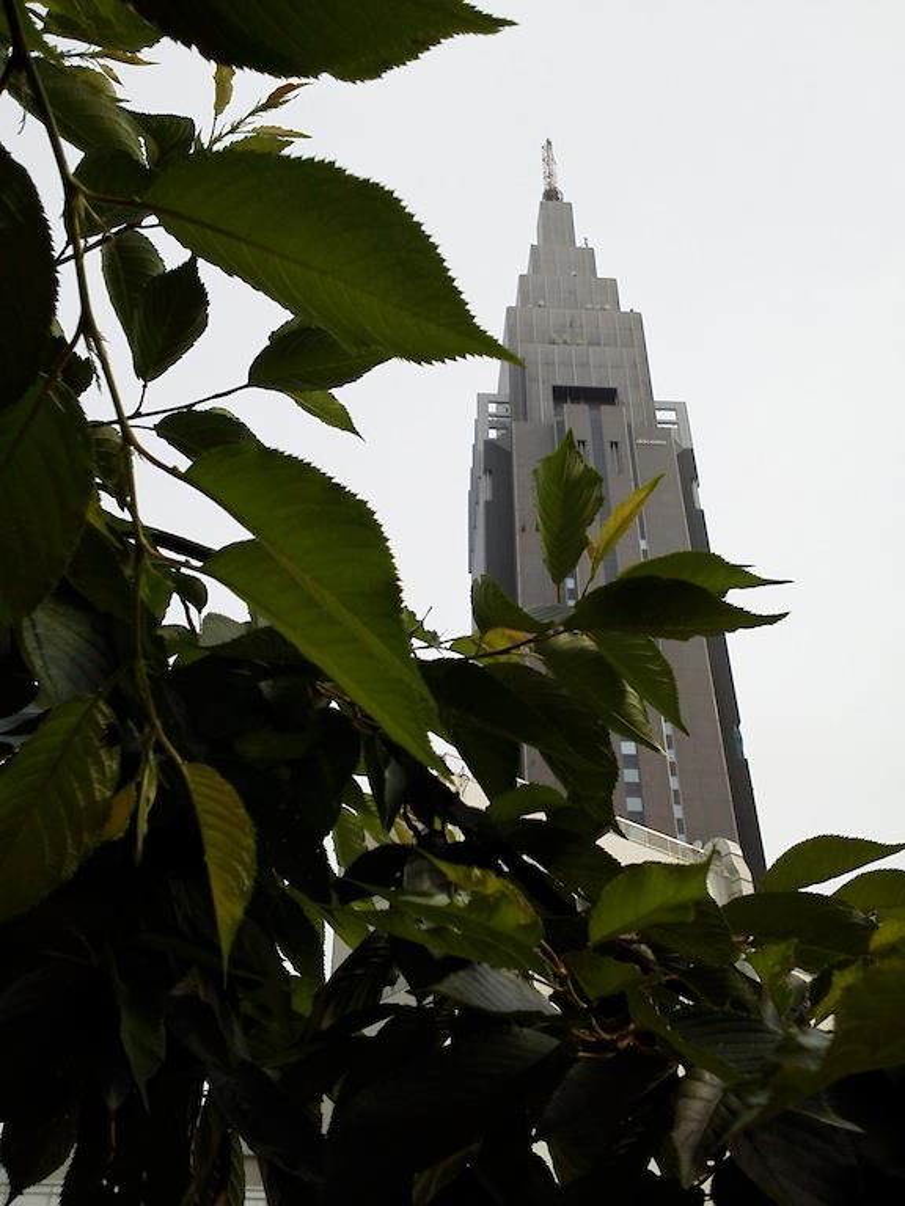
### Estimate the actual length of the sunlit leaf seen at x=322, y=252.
9.8 cm.

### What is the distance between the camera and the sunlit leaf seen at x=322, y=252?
38.7 cm.

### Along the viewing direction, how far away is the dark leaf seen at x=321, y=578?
39.6 cm.

